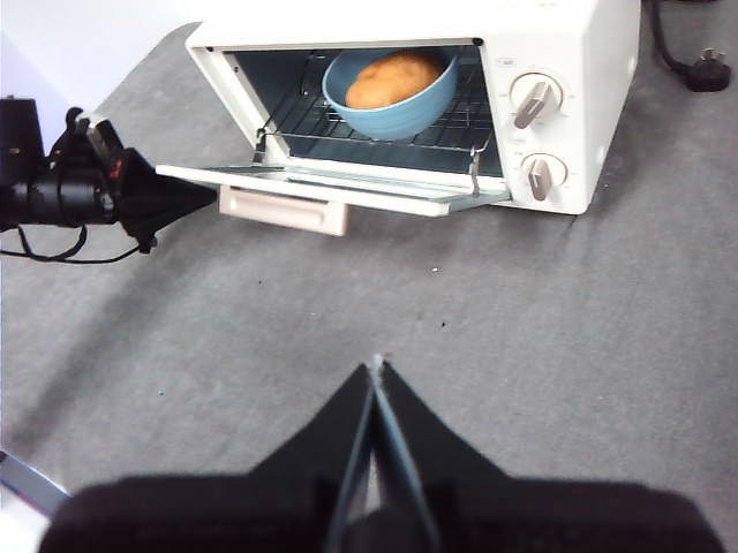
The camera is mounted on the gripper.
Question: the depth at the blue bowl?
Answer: 0.434 metres

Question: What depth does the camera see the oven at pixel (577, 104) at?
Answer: 0.364 metres

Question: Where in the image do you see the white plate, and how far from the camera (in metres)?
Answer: Not visible

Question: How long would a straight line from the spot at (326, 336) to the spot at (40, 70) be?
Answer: 1.235 metres

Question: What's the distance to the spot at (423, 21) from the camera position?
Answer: 0.374 metres

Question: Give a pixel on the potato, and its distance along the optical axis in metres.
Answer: (392, 78), 0.433 metres

